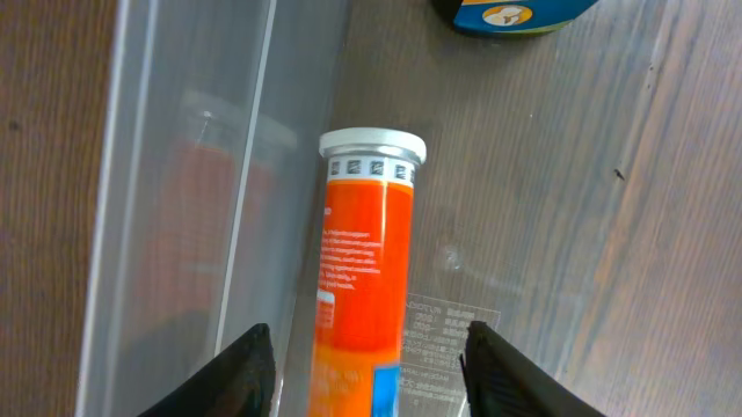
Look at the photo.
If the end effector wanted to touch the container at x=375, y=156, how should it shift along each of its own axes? 0.2 cm to the right, 3.9 cm up, 3.1 cm forward.
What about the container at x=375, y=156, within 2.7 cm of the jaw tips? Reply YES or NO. NO.
